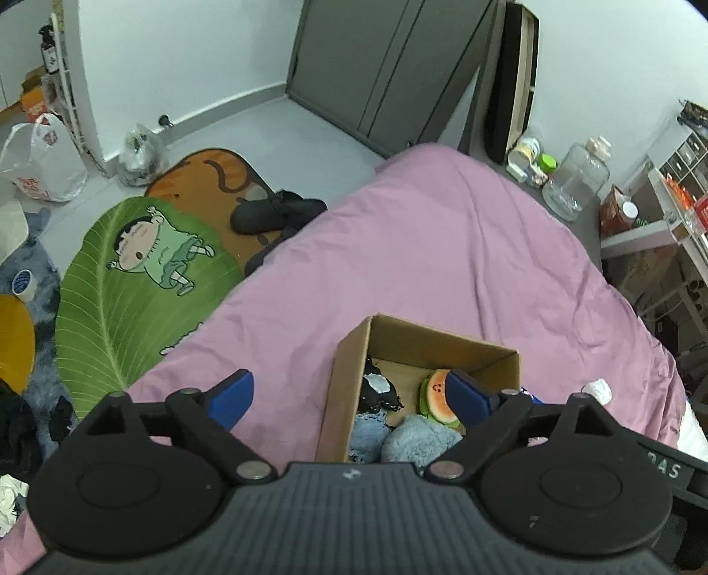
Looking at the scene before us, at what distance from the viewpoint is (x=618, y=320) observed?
19.33 inches

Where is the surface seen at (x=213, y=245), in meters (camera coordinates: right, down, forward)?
(-0.392, -0.145, 0.881)

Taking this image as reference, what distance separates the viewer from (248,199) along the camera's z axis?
39.22 inches

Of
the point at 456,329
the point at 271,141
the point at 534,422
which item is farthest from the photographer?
the point at 271,141

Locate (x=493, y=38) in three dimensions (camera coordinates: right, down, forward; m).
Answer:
(0.290, -0.523, 0.468)

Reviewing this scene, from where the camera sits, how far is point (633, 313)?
510mm

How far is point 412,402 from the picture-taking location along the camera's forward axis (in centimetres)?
33.0

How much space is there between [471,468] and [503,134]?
2.617 feet

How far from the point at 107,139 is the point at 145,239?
0.42m

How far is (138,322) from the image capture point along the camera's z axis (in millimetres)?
716

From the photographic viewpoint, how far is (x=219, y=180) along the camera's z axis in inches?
39.59

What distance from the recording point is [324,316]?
354mm

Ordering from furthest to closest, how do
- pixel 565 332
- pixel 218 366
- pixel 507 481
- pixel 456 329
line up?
pixel 565 332 → pixel 456 329 → pixel 218 366 → pixel 507 481

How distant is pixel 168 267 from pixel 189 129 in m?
0.64

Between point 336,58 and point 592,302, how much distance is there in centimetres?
128.1

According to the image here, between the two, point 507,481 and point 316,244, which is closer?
point 507,481

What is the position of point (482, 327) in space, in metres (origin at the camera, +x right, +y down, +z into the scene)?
(0.170, 0.041, 0.401)

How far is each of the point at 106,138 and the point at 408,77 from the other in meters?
1.09

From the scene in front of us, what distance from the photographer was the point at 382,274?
405 mm

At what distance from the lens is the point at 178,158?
3.336 feet

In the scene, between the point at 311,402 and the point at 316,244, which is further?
the point at 316,244

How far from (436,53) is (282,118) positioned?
2.340 feet

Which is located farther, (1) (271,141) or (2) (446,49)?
(1) (271,141)
